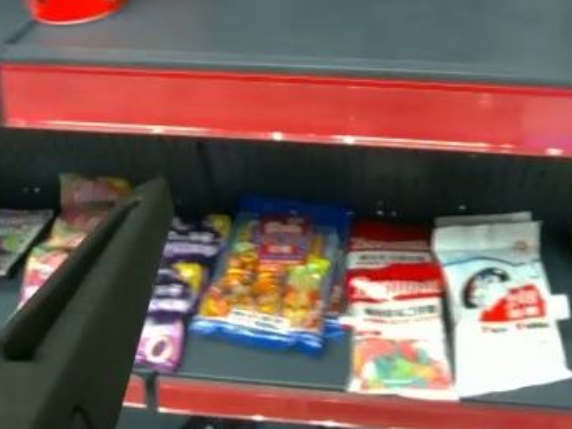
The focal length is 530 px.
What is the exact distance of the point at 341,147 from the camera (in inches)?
28.51

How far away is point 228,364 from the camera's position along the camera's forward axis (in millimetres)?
651

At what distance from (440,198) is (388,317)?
0.698ft

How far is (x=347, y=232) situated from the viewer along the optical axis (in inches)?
30.20

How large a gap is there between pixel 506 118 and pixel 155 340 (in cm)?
50.6

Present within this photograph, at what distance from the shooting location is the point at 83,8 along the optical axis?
0.402 meters

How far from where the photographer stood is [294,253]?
725 mm

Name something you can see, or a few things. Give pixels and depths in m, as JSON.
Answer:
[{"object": "bagged sweets", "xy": [457, 320], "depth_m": 0.634}]

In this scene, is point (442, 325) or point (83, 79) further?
point (442, 325)

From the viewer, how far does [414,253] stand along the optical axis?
0.704m

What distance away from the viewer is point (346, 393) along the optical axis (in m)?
0.615

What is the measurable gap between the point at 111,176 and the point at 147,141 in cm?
10.2

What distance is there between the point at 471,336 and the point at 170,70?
1.529 ft

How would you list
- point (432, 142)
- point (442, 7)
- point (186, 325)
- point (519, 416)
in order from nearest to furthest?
point (432, 142), point (442, 7), point (519, 416), point (186, 325)

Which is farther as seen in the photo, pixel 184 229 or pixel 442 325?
pixel 184 229

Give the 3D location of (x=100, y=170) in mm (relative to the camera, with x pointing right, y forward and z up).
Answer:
(-282, 858, 67)

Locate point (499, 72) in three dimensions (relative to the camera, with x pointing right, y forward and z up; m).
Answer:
(0.129, 0.313, 0.086)

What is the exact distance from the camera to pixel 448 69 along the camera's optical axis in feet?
1.050
